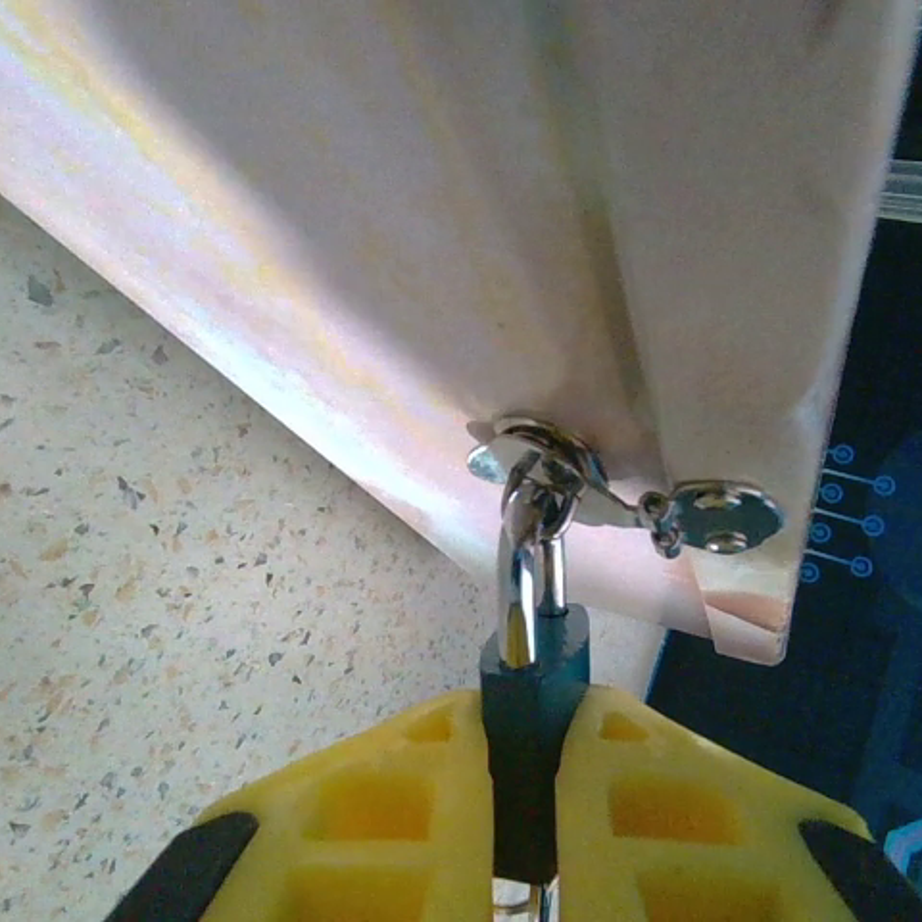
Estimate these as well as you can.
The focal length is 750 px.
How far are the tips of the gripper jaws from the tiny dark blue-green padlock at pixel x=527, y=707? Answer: 0.8 in
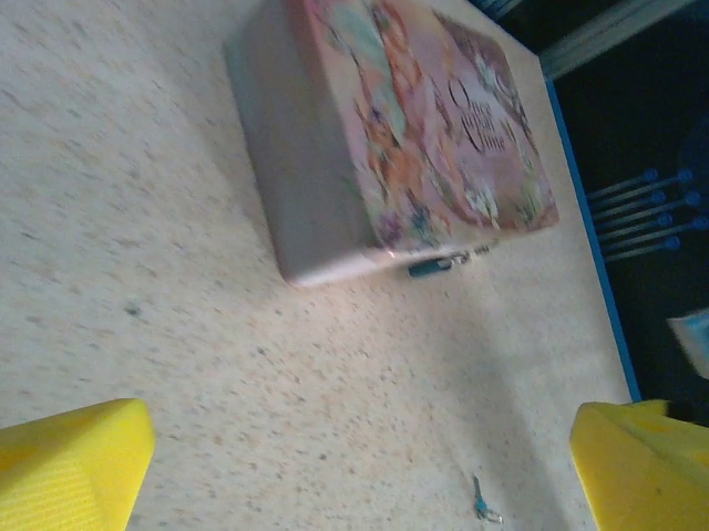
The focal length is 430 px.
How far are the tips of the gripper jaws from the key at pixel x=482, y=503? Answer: 12.2 in
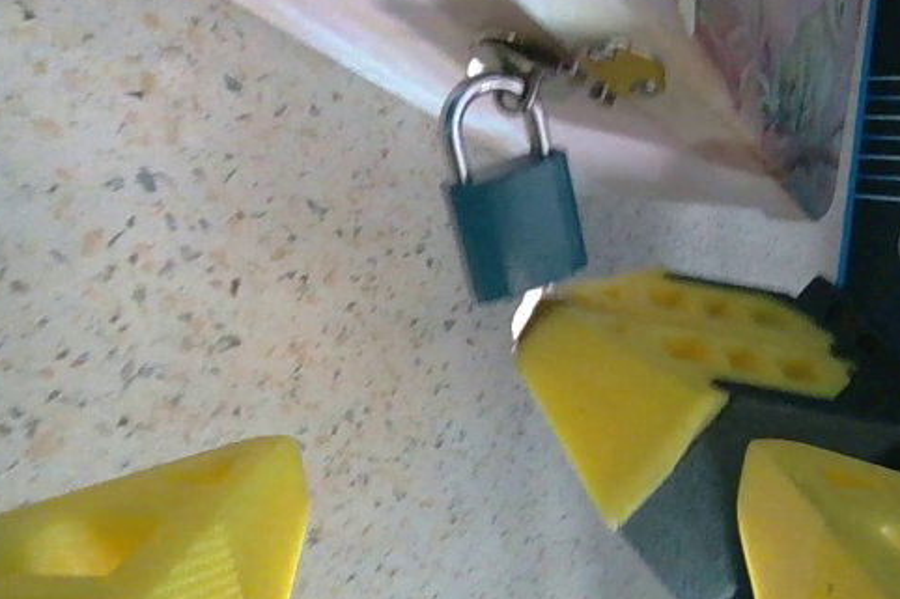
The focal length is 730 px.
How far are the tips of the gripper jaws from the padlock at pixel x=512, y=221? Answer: 2.0 in
